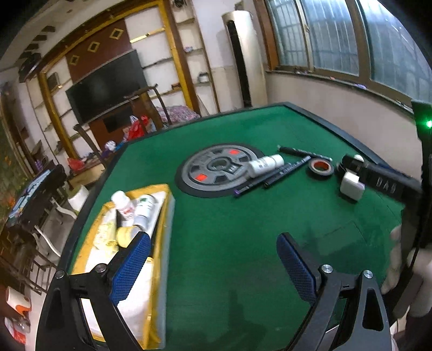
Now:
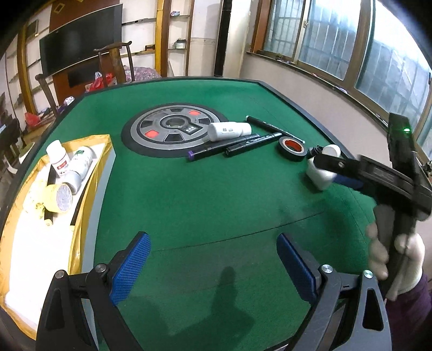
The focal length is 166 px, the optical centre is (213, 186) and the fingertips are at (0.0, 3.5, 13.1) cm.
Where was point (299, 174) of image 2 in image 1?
[330, 191]
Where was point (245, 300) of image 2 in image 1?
[279, 310]
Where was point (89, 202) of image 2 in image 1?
[160, 239]
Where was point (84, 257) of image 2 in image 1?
[161, 279]
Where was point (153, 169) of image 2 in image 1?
[208, 208]
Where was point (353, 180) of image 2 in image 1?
[375, 188]
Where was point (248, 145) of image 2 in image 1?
[282, 176]
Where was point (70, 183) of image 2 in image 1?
[140, 225]
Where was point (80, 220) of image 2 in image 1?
[157, 253]
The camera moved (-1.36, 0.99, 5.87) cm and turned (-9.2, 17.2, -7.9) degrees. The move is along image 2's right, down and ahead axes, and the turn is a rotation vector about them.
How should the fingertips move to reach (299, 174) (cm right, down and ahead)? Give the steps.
Match in image 1: (330, 191)
Lens distortion: too large to triangulate
Estimated depth ~ 26.4 cm
Right of the camera ~ 15.3 cm
Down from the camera ~ -2.1 cm
From the fingertips = (right, down, depth) - fingertips = (15.3, -2.1, 26.4) - (0.0, 3.5, 13.1) = (15.3, -5.6, 13.3) cm
Between the fingers? no
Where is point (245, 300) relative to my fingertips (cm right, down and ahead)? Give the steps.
Match in image 1: (279, 310)
Lens distortion: too large to triangulate
Estimated depth ~ 13.6 cm
Right of the camera ~ 3.3 cm
Down from the camera ~ 11.6 cm
From the fingertips = (right, down, depth) - fingertips = (3.3, 11.6, 13.6) - (0.0, 3.5, 13.1) = (3.3, 8.1, 0.5) cm
Between the fingers? no
